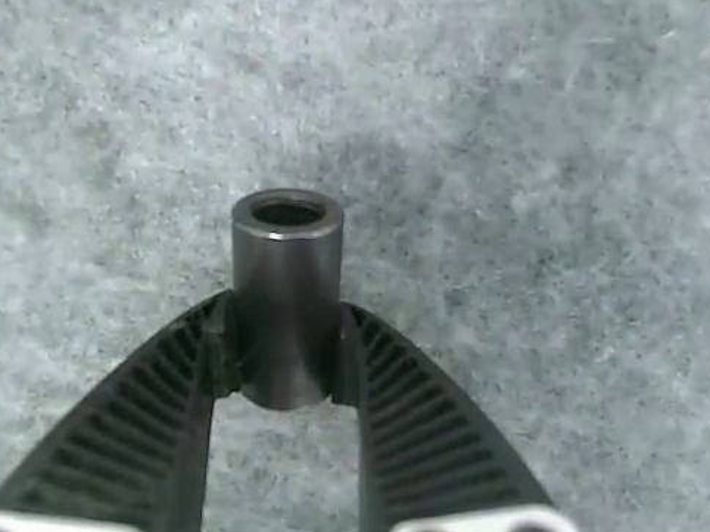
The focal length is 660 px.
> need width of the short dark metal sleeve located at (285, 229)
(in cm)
1.8 cm
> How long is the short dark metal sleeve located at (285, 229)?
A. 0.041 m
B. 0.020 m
A
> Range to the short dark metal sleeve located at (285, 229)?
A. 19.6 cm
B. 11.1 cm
B
